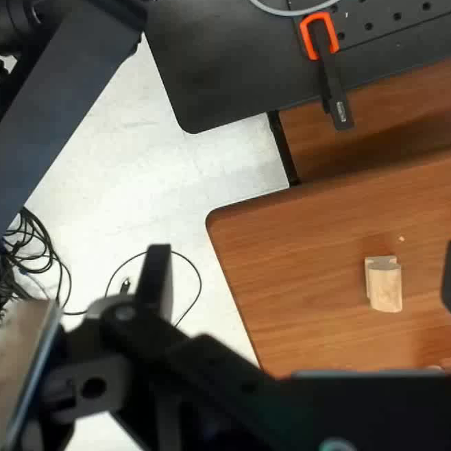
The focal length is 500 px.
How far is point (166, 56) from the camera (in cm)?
50.9
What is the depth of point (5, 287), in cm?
159.4
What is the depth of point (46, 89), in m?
0.224
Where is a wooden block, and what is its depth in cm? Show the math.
Position in the image: (382, 266)
Endpoints: (382, 256), (385, 311)
Span in pixels = √((385 − 382)² + (311 − 256)²) = 55 px
Actual span ≈ 5.7 cm
Depth = focal length × actual span ÷ span in pixels = 500 × 5.7 ÷ 55 = 51.8 cm
